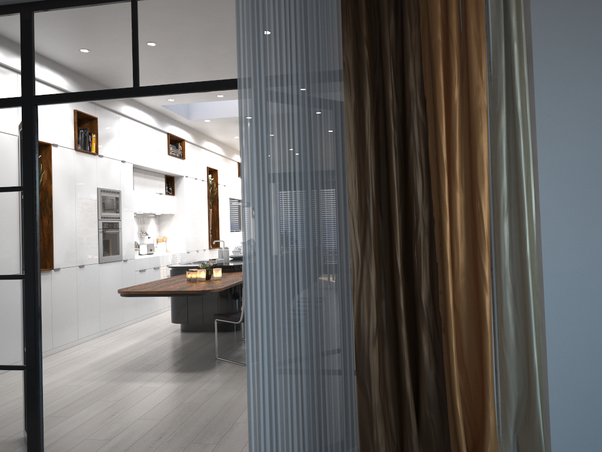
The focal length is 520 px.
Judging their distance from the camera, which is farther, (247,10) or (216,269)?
(216,269)

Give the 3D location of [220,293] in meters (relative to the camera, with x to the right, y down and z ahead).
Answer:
(-1.04, 1.05, 6.73)

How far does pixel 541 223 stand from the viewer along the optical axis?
234 centimetres

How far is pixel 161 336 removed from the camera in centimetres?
671

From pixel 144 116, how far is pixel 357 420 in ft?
22.5

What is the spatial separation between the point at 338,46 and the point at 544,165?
1.09 m

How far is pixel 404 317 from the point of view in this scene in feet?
7.44

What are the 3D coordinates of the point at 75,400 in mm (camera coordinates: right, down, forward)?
(-1821, 1518, 4210)

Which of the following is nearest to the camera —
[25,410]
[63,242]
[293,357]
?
[293,357]

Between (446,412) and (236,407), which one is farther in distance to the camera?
(236,407)

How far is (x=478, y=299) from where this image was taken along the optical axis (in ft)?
7.41

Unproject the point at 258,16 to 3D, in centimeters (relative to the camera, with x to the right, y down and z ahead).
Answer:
(-21, -96, 257)

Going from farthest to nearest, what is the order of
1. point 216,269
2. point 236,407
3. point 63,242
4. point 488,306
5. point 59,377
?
point 63,242
point 216,269
point 59,377
point 236,407
point 488,306

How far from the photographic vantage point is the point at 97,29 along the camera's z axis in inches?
117

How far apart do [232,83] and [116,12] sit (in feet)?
2.71

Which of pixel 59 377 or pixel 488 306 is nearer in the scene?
pixel 488 306

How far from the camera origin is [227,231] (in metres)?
12.3

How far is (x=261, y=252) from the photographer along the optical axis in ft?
8.22

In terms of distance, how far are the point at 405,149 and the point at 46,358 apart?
5.02 m

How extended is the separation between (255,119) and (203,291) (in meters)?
2.61

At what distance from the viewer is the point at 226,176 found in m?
12.4

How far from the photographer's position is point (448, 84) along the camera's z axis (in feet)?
7.69

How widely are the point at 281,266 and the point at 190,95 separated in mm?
5761
